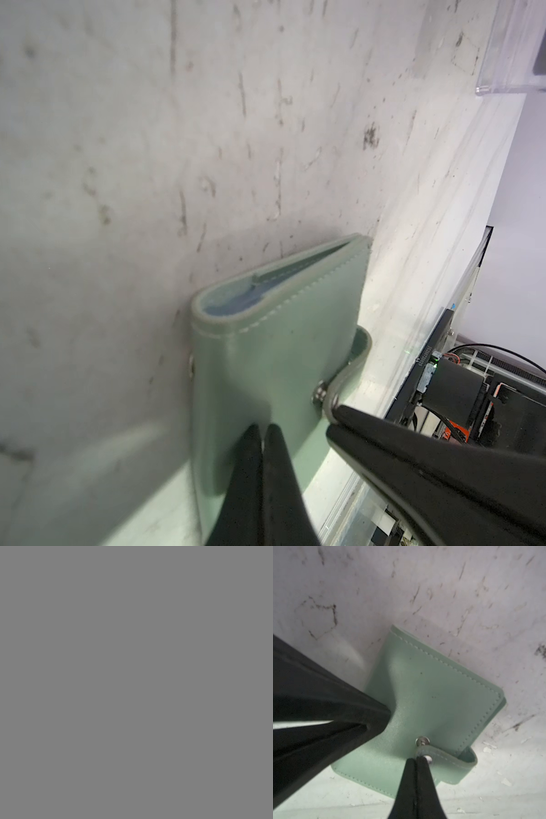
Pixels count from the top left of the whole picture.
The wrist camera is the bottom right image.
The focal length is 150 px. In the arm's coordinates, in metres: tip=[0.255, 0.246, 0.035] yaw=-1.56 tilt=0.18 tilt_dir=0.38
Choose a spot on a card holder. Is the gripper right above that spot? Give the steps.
Card holder: pixel (435, 692)
Spot straight below the gripper: (417, 742)
Offset right in the picture ≈ 0.010 m
Offset up in the picture ≈ 0.045 m
Picture right, in the arm's axes = (cos(yaw), sin(yaw)) = (cos(-1.56), sin(-1.56)) = (0.011, -1.000)
Picture up, in the arm's axes = (-sin(yaw), cos(yaw)) = (1.000, 0.011)
Move = offset right · picture right + offset up · picture up = 0.010 · (0.011, -1.000) + 0.045 · (1.000, 0.011) = (0.045, -0.010) m
Target = tip + move = (0.255, 0.246) + (0.045, -0.010) = (0.300, 0.236) m
Length of the move = √(0.045² + (-0.010)²) = 0.046 m
Lined up (within 0.02 m)? 0.046 ≥ 0.02, so no
